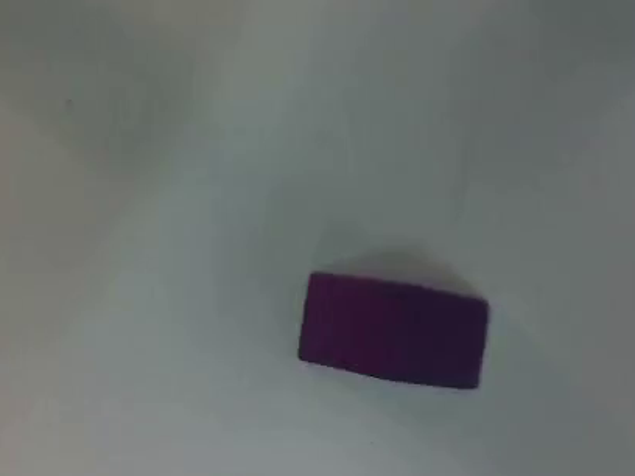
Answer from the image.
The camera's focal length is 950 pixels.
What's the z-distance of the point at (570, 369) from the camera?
30.1 centimeters
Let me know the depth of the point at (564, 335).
30.2 centimeters
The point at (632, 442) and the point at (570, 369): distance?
3.0 centimeters
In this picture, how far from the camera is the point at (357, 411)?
30.0 centimeters
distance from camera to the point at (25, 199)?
30.7 centimeters
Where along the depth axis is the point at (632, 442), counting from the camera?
29.9 centimeters
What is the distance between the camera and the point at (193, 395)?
30.1 centimeters
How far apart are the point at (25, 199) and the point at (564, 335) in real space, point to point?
17.8 centimeters
